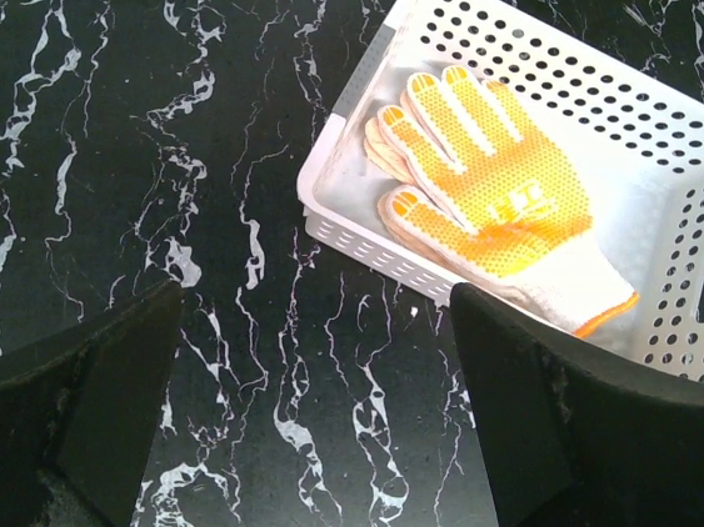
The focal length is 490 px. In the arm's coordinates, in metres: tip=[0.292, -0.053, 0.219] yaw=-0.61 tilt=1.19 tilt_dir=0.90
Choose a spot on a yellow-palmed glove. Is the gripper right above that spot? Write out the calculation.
Yellow-palmed glove: at (495, 209)
Going straight down, the gripper lands at: (272, 347)
Offset right in the picture ~ 0.158 m
Offset up in the picture ~ 0.100 m
Picture right, in the arm's axes = (cos(yaw), sin(yaw)) = (cos(-0.61), sin(-0.61)) = (0.820, -0.573)
Picture up, in the arm's axes = (-sin(yaw), cos(yaw)) = (0.573, 0.820)
Move = offset right * picture right + offset up * picture up = 0.158 * (0.820, -0.573) + 0.100 * (0.573, 0.820) = (0.187, -0.009) m
Goal = tip + move = (0.292, -0.053) + (0.187, -0.009) = (0.479, -0.062) m
Length of the move = sqrt(0.187**2 + (-0.009)**2) = 0.187 m
Lined up (within 0.02 m)? 0.187 >= 0.02, so no
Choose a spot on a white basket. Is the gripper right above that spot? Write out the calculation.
White basket: at (659, 199)
Going straight down, the gripper lands at: (272, 347)
Offset right in the picture ~ 0.326 m
Offset up in the picture ~ 0.129 m
Picture right, in the arm's axes = (cos(yaw), sin(yaw)) = (cos(-0.61), sin(-0.61)) = (0.820, -0.573)
Picture up, in the arm's axes = (-sin(yaw), cos(yaw)) = (0.573, 0.820)
Move = offset right * picture right + offset up * picture up = 0.326 * (0.820, -0.573) + 0.129 * (0.573, 0.820) = (0.341, -0.081) m
Goal = tip + move = (0.292, -0.053) + (0.341, -0.081) = (0.633, -0.134) m
Length of the move = sqrt(0.341**2 + (-0.081)**2) = 0.350 m
Lined up (within 0.02 m)? 0.350 >= 0.02, so no
